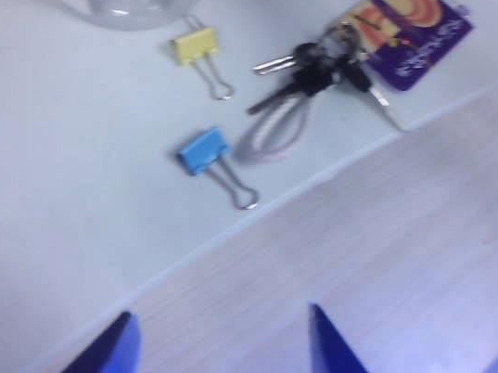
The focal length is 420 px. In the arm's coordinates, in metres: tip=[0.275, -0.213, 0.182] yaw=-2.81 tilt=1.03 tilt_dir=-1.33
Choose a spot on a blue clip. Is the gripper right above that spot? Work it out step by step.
Blue clip: at (207, 149)
Where the gripper would land: (198, 363)
Gap right in the picture ≈ -0.007 m, after correcting for the viewing angle (in raw pixels, the point is right of the landing spot)
Gap up in the picture ≈ 0.100 m
Picture right, in the arm's axes = (cos(yaw), sin(yaw)) = (cos(-2.81), sin(-2.81)) = (-0.946, -0.326)
Picture up, in the arm's axes = (-sin(yaw), cos(yaw)) = (0.326, -0.946)
Move = gap right · picture right + gap up · picture up = -0.007 · (-0.946, -0.326) + 0.100 · (0.326, -0.946) = (0.039, -0.092) m
New position = tip + move = (0.275, -0.213) + (0.039, -0.092) = (0.314, -0.305) m
Length of the move = √(0.039² + (-0.092)²) = 0.100 m
Lined up (within 0.02 m)? 0.100 ≥ 0.02, so no
